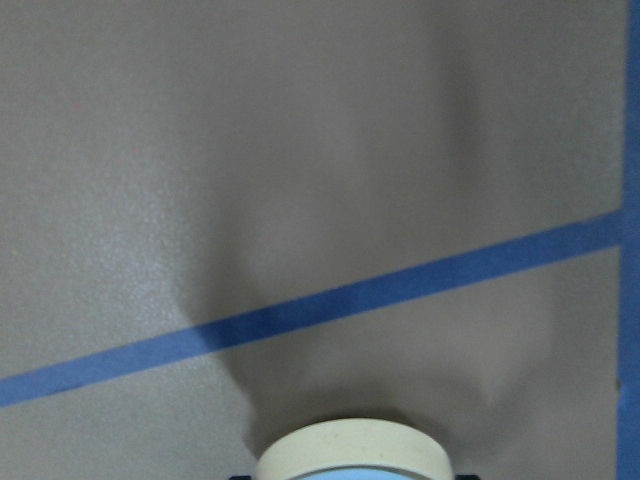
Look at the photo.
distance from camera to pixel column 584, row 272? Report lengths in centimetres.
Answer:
12.9
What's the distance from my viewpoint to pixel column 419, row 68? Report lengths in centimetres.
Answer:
9.7
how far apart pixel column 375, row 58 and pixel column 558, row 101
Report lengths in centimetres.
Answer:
4.3
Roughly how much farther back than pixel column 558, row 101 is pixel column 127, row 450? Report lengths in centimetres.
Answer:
6.0
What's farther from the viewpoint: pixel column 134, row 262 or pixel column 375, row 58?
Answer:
pixel column 134, row 262
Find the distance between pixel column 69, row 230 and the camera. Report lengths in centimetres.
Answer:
11.8
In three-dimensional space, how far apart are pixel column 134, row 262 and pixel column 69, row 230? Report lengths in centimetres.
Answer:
1.8
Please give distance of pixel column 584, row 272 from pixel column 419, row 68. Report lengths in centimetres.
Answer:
7.6
